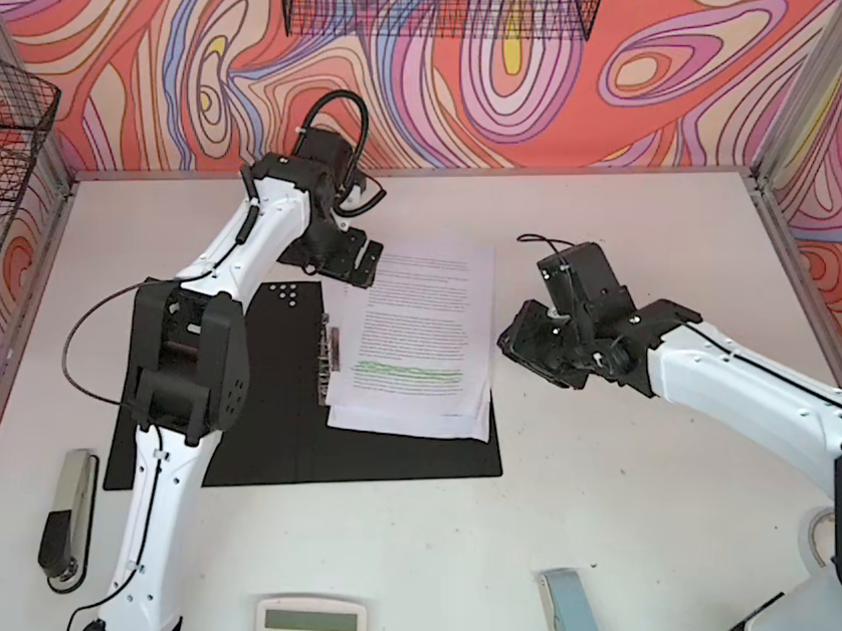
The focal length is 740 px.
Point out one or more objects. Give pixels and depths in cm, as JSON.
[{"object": "black grey stapler", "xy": [63, 544], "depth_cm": 79.8}]
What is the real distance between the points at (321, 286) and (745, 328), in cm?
61.2
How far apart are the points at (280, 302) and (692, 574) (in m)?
0.624
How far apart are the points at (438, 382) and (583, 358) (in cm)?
28.4
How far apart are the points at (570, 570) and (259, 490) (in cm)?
37.7
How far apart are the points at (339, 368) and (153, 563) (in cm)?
38.3
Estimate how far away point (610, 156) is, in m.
1.271
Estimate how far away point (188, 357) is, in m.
0.642
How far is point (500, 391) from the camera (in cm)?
97.9
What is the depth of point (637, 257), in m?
1.126
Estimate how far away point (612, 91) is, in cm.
117.6
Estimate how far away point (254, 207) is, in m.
0.726
